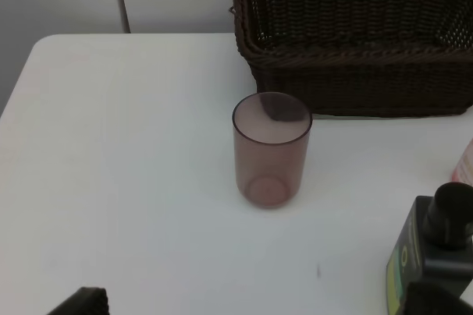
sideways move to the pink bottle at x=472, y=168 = 0.210 m to the right
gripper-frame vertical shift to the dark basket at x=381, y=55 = 0.009 m up
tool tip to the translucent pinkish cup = 0.328 m
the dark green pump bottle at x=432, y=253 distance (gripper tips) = 0.223 m
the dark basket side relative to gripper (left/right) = Right
